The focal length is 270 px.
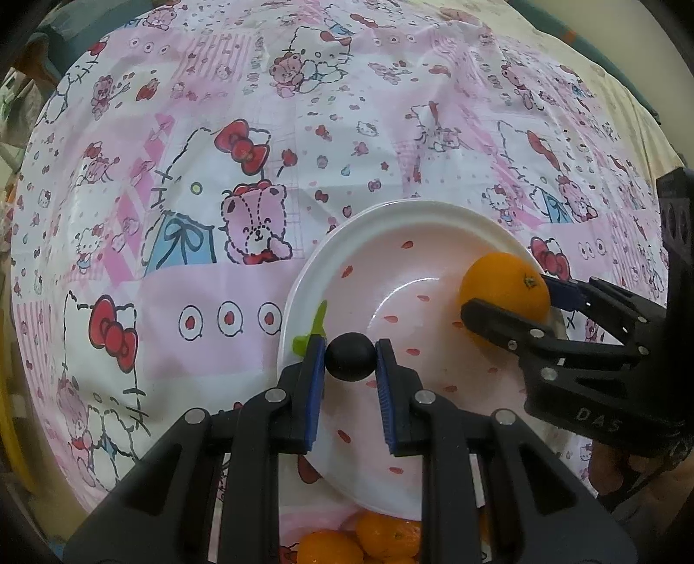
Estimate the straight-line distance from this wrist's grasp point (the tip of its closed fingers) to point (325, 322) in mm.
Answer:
21

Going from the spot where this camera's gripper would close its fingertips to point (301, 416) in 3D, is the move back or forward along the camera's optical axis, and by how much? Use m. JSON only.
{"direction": "back", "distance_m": 0.059}

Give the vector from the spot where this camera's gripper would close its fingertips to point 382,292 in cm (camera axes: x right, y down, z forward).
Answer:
(2.1, -2.6, 3.3)

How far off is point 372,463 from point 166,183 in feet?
0.739

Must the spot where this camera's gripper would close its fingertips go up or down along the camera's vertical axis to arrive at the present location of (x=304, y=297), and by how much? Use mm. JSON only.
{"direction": "up", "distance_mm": 25}

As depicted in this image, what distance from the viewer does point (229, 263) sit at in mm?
142

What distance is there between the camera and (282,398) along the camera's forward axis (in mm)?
75

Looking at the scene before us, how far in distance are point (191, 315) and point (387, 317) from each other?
11.4cm

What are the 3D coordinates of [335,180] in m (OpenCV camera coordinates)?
(-0.009, -0.065, 0.169)

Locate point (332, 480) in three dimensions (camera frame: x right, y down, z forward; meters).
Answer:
(-0.008, 0.098, 0.102)

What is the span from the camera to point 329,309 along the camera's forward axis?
146mm

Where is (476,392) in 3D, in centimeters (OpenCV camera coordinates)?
(8.5, 7.6, 15.2)

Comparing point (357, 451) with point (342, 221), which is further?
point (342, 221)

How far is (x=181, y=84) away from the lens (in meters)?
0.178

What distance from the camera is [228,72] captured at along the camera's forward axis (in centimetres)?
20.3

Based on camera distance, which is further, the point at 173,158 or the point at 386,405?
the point at 173,158

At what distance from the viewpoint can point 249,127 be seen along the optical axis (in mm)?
177

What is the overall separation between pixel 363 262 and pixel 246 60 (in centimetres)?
27.7

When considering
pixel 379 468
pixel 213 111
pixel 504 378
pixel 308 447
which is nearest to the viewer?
pixel 308 447

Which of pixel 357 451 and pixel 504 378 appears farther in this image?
pixel 504 378

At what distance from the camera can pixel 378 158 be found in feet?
0.576

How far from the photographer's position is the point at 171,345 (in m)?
0.115

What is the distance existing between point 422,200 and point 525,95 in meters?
0.290

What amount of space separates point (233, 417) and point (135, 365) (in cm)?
9.1

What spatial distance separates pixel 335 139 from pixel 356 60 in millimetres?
151

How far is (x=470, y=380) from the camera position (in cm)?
15.5

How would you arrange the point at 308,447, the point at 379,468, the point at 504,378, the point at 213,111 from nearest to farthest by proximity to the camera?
1. the point at 308,447
2. the point at 379,468
3. the point at 504,378
4. the point at 213,111
